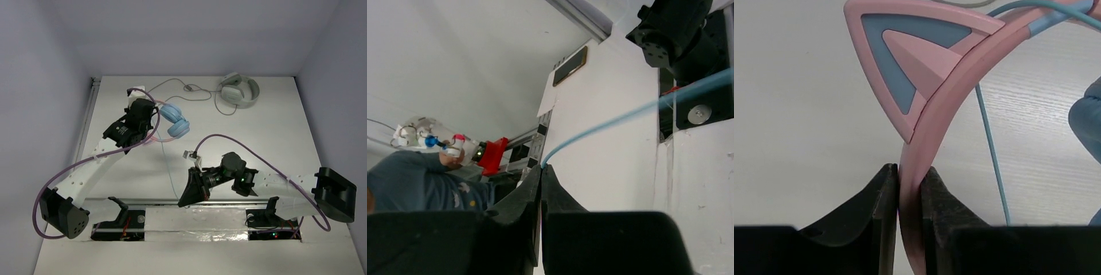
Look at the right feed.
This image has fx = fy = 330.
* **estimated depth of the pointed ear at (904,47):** 110mm
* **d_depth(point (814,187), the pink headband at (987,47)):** 259mm
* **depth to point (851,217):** 86mm
